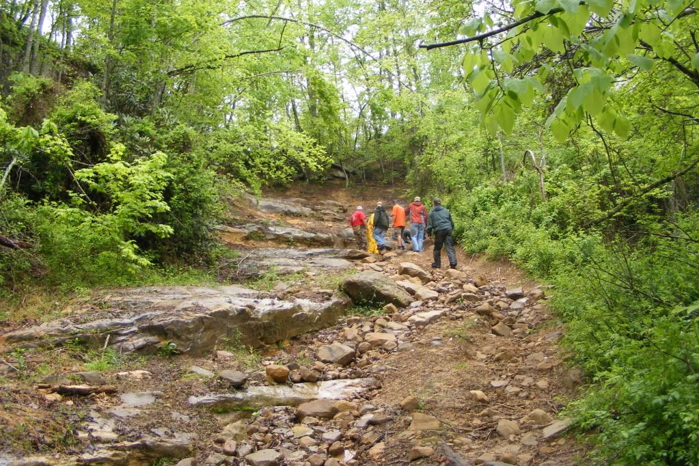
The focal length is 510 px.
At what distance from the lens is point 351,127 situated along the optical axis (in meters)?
32.1

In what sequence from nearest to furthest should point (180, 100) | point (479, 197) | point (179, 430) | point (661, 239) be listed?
point (179, 430) < point (661, 239) < point (180, 100) < point (479, 197)

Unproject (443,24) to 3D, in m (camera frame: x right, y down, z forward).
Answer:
(1.63, -3.63, 8.84)

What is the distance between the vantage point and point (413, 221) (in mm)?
16328

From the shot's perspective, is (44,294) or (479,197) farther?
(479,197)

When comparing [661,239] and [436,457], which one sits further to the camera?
[661,239]

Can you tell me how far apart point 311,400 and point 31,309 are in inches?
178

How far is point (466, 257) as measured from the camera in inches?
594

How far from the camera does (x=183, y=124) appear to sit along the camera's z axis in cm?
1223

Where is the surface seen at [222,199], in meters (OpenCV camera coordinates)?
(-4.40, -1.17, 17.53)

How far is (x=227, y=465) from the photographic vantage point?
206 inches

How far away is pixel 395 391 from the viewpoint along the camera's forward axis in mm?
6773

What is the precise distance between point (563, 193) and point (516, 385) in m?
8.60

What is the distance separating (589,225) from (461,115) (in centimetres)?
943

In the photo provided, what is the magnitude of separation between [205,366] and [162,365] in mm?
597

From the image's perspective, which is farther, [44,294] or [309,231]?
[309,231]

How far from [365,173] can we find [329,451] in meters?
28.7

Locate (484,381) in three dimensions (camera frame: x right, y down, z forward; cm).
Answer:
(173, 191, 651)

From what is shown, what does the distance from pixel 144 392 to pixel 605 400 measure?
16.7 ft

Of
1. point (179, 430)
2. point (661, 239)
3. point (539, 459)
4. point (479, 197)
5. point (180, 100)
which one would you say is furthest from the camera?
point (479, 197)

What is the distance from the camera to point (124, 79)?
1312 cm

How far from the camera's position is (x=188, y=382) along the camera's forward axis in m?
6.70

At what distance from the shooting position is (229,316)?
8.45 m
